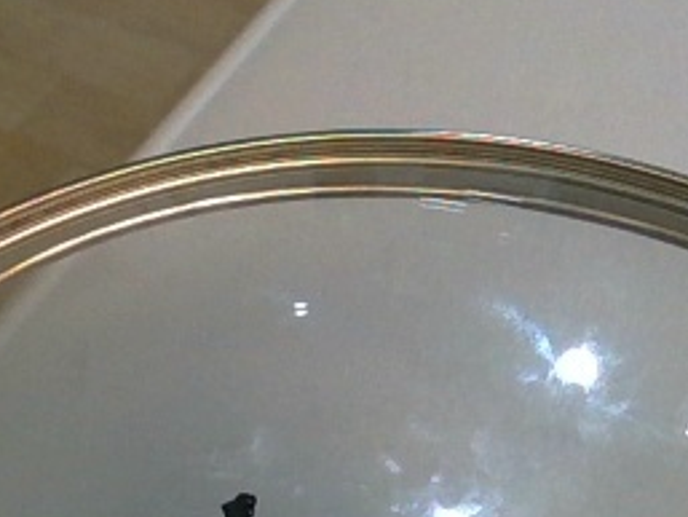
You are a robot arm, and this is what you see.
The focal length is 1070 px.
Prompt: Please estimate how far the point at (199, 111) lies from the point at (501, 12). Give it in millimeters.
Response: roughly 126 millimeters

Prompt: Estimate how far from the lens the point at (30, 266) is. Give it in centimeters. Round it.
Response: roughly 17 centimeters

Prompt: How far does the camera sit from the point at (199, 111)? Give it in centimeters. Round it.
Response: roughly 40 centimeters

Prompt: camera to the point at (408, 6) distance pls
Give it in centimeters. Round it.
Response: roughly 44 centimeters

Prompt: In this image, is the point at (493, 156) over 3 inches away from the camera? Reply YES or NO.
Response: YES

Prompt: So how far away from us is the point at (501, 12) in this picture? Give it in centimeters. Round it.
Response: roughly 43 centimeters

